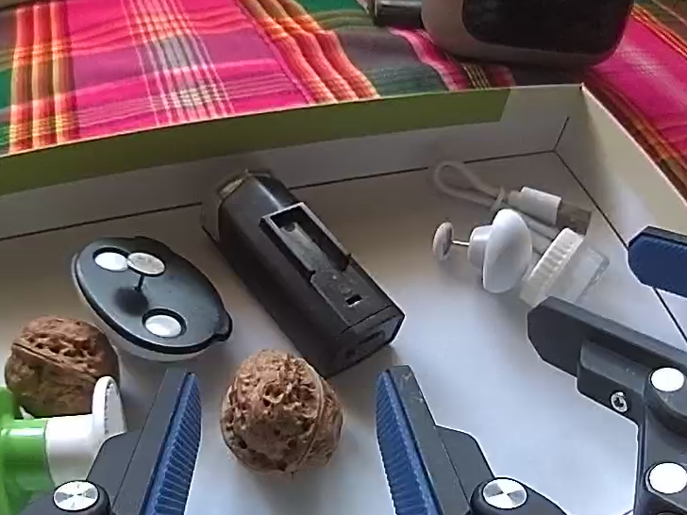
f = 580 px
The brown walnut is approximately 2.9 cm in width.
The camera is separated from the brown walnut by 12.1 cm.
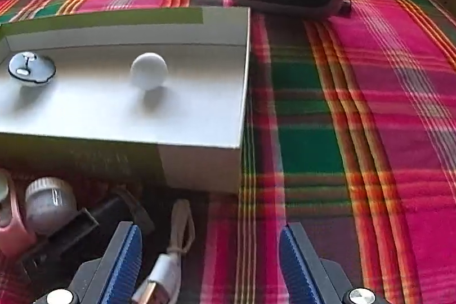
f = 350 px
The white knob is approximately 2.6 cm in width.
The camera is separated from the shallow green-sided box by 17.3 cm.
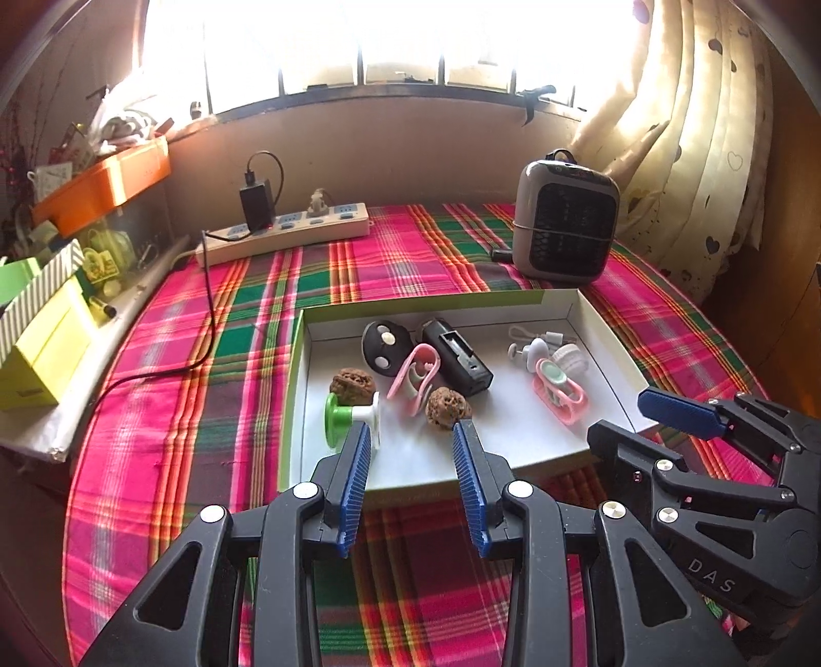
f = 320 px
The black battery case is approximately 2.7 cm in width.
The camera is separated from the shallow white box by 22.1 cm.
